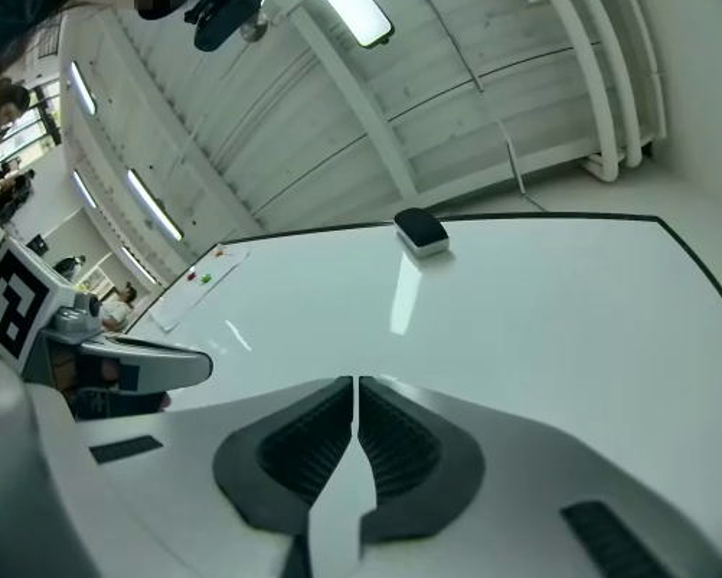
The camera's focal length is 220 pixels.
Q1. Between the point at 225,263 and the point at 365,188, what's the distance?
A) 66.8 centimetres
B) 134.7 centimetres
C) 546.8 centimetres
D) 271.4 centimetres
A1. B

Q2. Camera distance of the point at 350,72?
A) 56.8 centimetres
B) 88.5 centimetres
A2. B

Q3. Between the point at 167,335 and the point at 365,188, which is nearer the lens?
A) the point at 167,335
B) the point at 365,188
A3. A

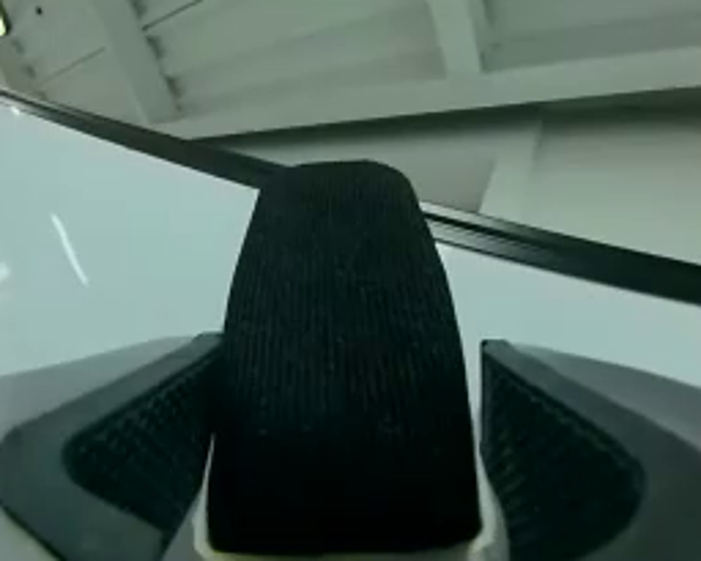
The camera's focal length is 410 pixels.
Q4. Between the point at 212,138 and the point at 532,327, what's the distance?
A) 461.4 centimetres
B) 300.2 centimetres
C) 127.1 centimetres
D) 195.4 centimetres
A4. D

Q5. Camera distance of the point at 617,124?
A) 56.4 centimetres
B) 18.8 centimetres
C) 32.5 centimetres
D) 97.7 centimetres
A5. D

Q6. Between the point at 532,327 and the point at 212,138, which is nearer the lens?
A) the point at 532,327
B) the point at 212,138
A6. A

